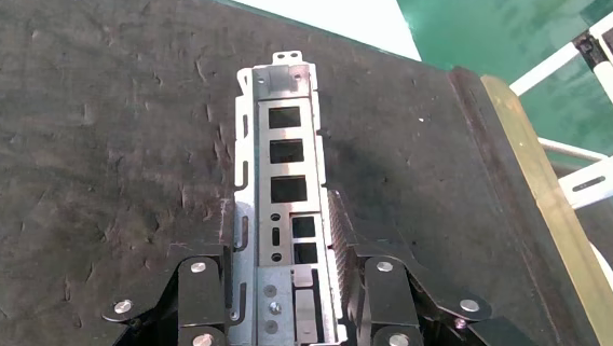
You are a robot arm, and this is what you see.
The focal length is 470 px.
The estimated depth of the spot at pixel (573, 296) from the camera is 29.2 centimeters.
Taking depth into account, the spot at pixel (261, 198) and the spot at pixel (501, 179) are 20.9 centimeters apart.
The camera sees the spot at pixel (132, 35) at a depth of 20.7 centimeters.
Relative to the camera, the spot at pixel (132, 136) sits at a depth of 18.1 centimeters.
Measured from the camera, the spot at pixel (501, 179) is 31.7 centimeters away.
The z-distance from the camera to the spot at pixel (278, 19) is 27.5 centimeters.
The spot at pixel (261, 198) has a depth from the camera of 16.2 centimeters.
